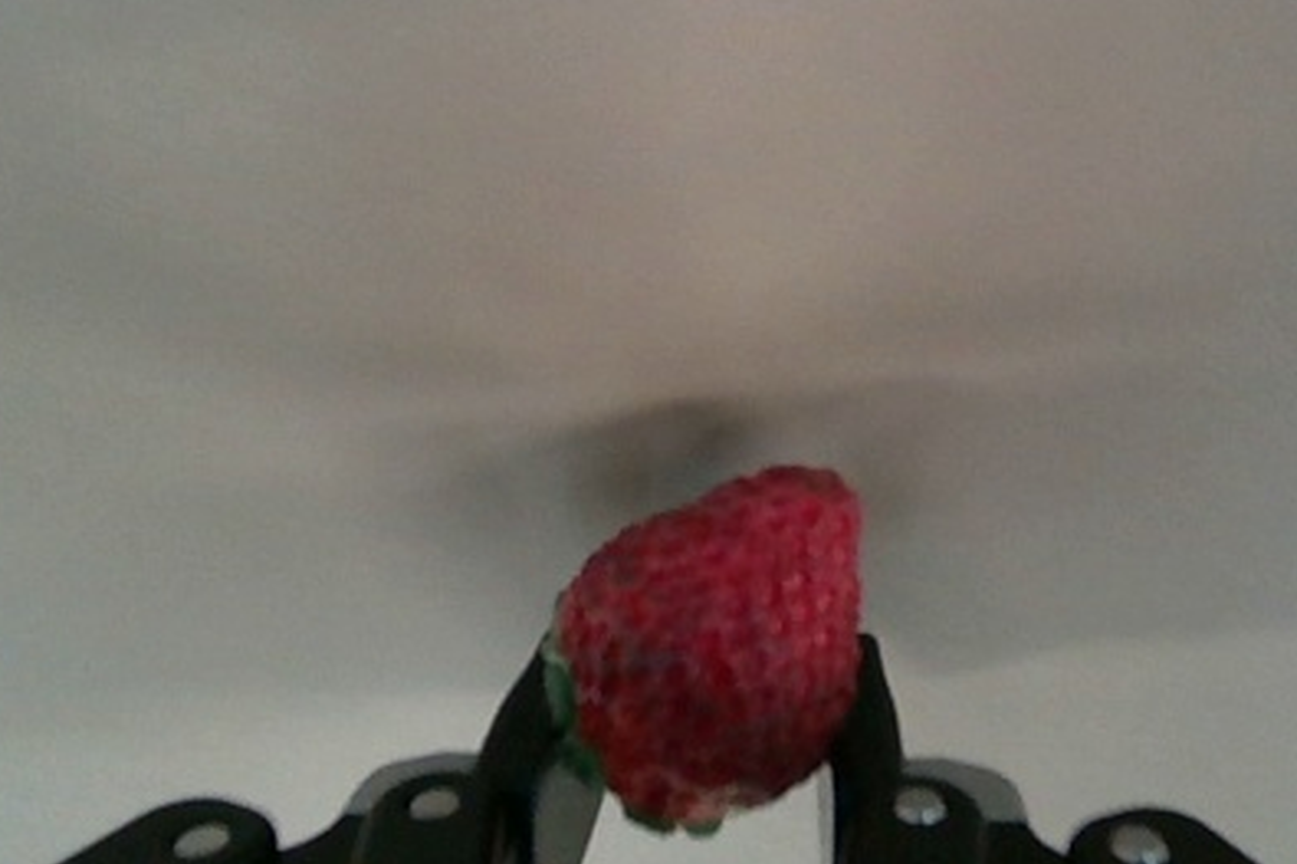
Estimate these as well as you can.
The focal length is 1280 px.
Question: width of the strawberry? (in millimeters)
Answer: The estimated width of the strawberry is 34 mm.

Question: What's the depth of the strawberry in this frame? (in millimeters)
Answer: The strawberry lies at roughly 129 mm from the camera.

